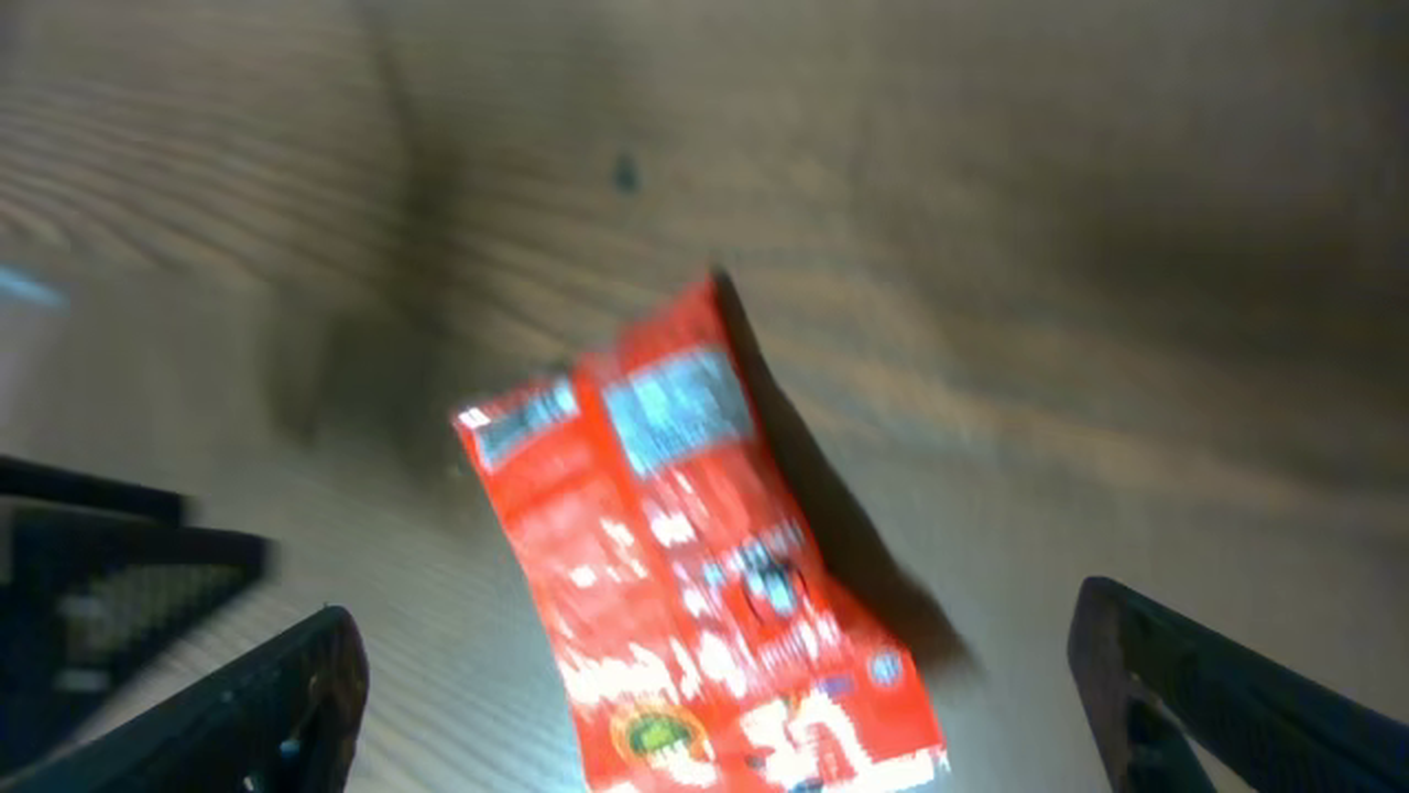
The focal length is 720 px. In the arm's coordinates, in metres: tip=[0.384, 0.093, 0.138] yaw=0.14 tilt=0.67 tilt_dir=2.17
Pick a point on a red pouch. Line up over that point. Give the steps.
Red pouch: pixel (745, 690)
Going straight down, the gripper lands at: (849, 568)
Offset right in the image ≈ -0.029 m
Offset up in the image ≈ -0.034 m
Image right, in the arm's axes = (cos(yaw), sin(yaw)) = (cos(0.14), sin(0.14)) = (0.990, 0.140)
Image up, in the arm's axes = (-sin(yaw), cos(yaw)) = (-0.140, 0.990)
Move = offset right · image right + offset up · image up = -0.029 · (0.990, 0.140) + (-0.034) · (-0.140, 0.990) = (-0.024, -0.038) m
Goal = tip + move = (0.384, 0.093) + (-0.024, -0.038) = (0.360, 0.055) m
Distance to move = √((-0.024)² + (-0.038)²) = 0.045 m
Already lined up (within 0.02 m)? 0.045 ≥ 0.02, so no
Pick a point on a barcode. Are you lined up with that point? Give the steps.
Barcode: pixel (551, 406)
Going straight down, the gripper lands at: (849, 568)
Offset right in the image ≈ -0.094 m
Offset up in the image ≈ 0.053 m
Image right, in the arm's axes = (cos(yaw), sin(yaw)) = (cos(0.14), sin(0.14)) = (0.990, 0.140)
Image up, in the arm's axes = (-sin(yaw), cos(yaw)) = (-0.140, 0.990)
Move = offset right · image right + offset up · image up = -0.094 · (0.990, 0.140) + 0.053 · (-0.140, 0.990) = (-0.100, 0.039) m
Goal = tip + move = (0.384, 0.093) + (-0.100, 0.039) = (0.284, 0.132) m
Distance to move = √((-0.100)² + 0.039²) = 0.107 m
Lined up (within 0.02 m)? 0.107 ≥ 0.02, so no
